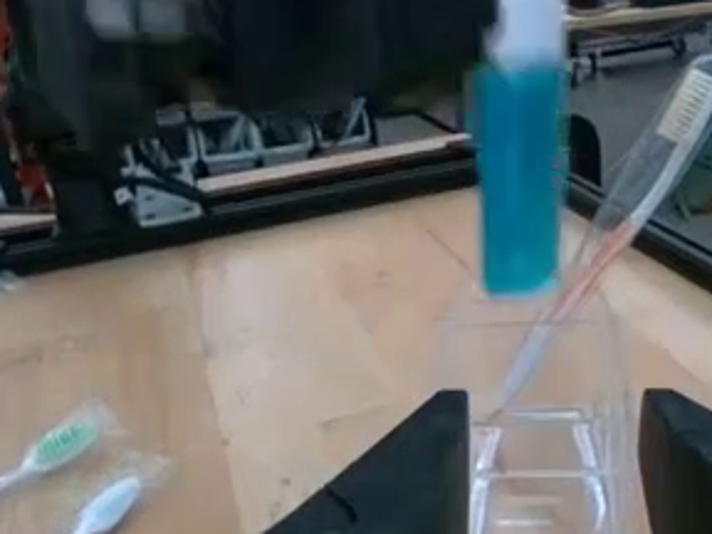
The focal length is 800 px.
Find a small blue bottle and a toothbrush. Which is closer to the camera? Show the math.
Small blue bottle: at (517, 80), depth ≈ 23.3 cm
Toothbrush: at (102, 515), depth ≈ 33.7 cm
Comparison: 23.3 < 33.7
Answer: small blue bottle
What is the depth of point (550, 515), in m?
0.330
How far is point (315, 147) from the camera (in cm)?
224.7
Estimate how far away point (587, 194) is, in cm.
63.9
